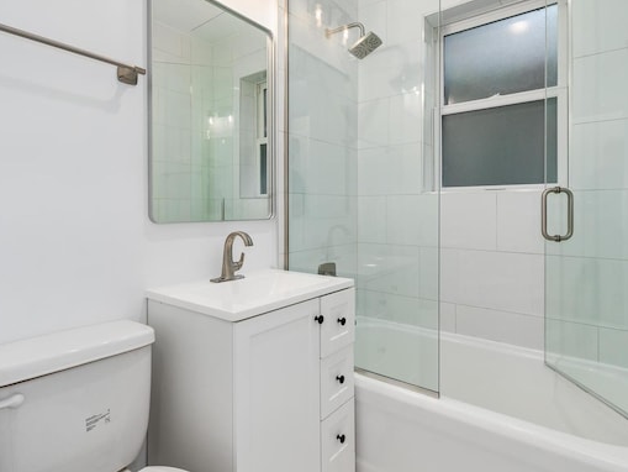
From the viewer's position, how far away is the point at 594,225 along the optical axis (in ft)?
5.12

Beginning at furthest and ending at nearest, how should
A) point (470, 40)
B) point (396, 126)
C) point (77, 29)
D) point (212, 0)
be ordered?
point (470, 40), point (396, 126), point (212, 0), point (77, 29)

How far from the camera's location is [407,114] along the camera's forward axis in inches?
67.0

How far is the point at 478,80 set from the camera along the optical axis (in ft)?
6.84

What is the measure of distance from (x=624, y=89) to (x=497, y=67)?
28.6 inches

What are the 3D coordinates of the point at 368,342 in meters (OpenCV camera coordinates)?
(0.25, 0.48, 1.70)

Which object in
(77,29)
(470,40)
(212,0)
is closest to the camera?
(77,29)

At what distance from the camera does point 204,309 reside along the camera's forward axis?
1.04 m

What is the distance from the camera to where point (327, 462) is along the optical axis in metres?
1.34

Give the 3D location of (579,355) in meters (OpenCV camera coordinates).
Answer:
(1.17, 0.52, 1.64)

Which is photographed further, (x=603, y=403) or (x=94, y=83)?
(x=603, y=403)

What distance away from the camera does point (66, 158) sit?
101 centimetres

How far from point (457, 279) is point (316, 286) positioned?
1120mm

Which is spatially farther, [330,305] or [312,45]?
[312,45]

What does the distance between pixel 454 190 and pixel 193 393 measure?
1.69 m

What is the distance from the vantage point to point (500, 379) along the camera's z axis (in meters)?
1.87

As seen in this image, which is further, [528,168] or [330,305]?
[528,168]

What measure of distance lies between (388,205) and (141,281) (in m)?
1.14

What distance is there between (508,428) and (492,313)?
0.90m

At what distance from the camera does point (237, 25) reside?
1527 millimetres

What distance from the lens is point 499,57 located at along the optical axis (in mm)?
2022

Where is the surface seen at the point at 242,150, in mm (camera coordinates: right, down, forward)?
(-320, -385, 1588)

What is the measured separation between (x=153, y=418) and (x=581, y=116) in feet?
6.86
